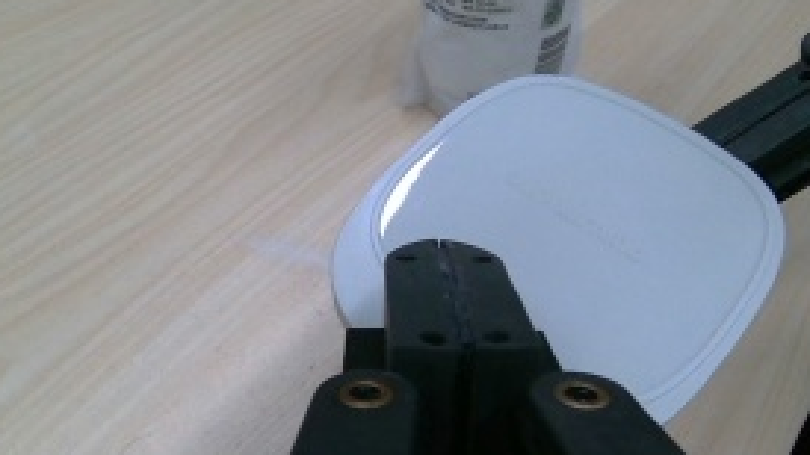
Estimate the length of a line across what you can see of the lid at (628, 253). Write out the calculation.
Physical span ≈ 7.6 cm
Endpoints: (382, 177), (763, 295)
Span in the image = √((763 − 382)² + (295 − 177)²) = 399 px
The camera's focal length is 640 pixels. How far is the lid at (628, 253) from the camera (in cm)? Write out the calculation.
Distance from the camera = focal length × physical span / span in the image = 640 × 7.6 / 399 = 12.2 cm
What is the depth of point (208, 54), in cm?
34.3
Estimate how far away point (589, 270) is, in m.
0.118
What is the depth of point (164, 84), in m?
0.327
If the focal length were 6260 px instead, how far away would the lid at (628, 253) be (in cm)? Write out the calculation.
Distance from the camera = focal length × physical span / span in the image = 6260 × 7.6 / 399 = 119.2 cm
